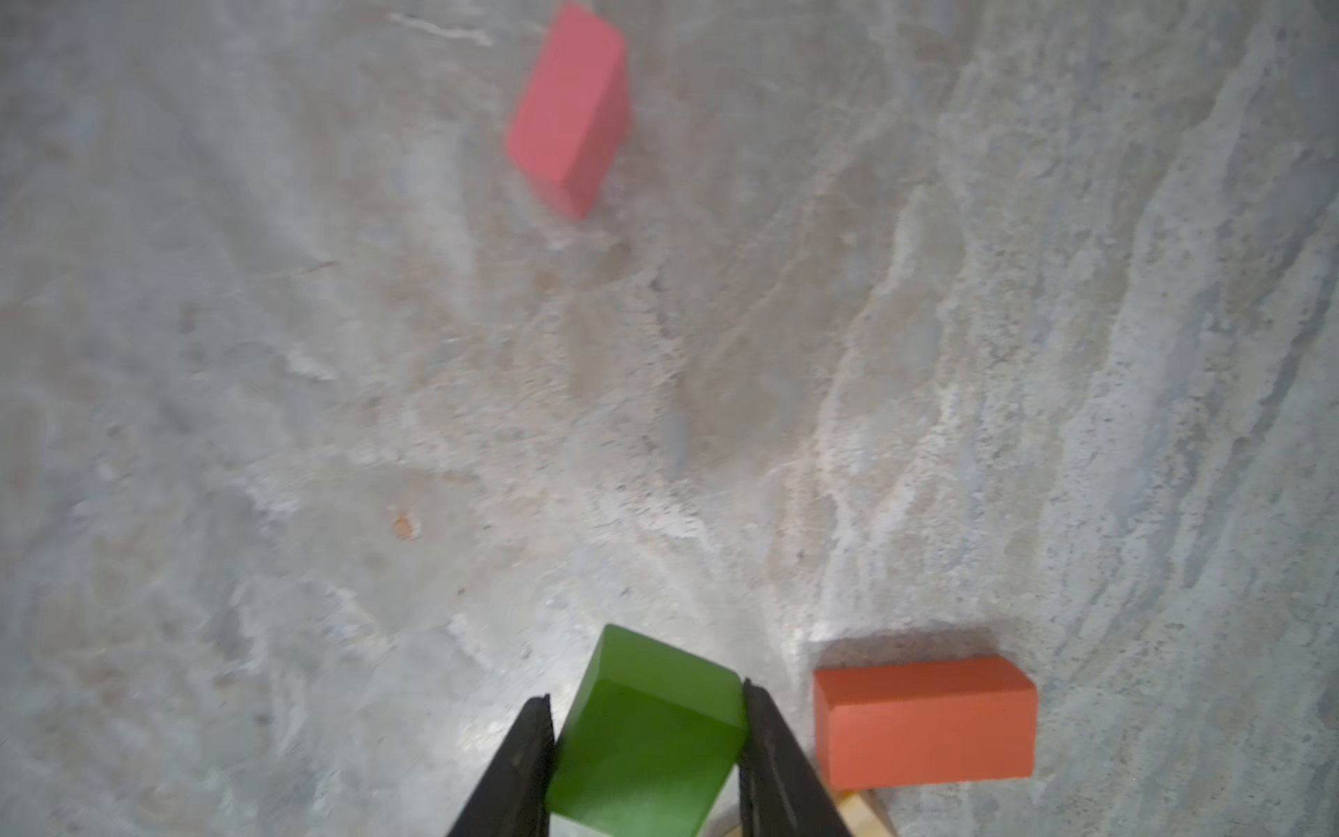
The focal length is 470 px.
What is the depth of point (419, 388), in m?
0.140
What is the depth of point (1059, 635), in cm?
14.9
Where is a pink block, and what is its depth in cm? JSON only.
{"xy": [546, 152], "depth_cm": 9.9}
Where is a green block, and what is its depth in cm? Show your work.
Location: (653, 736)
Endpoints: (569, 711), (727, 776)
Size in the image = sqrt((727 - 569)^2 + (776 - 711)^2) = 171 px
Physical size ≈ 3.0 cm
Distance from the camera = focal length * physical size / size in the image = 470 * 3.0 / 171 = 8.2 cm
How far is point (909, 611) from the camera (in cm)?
14.9
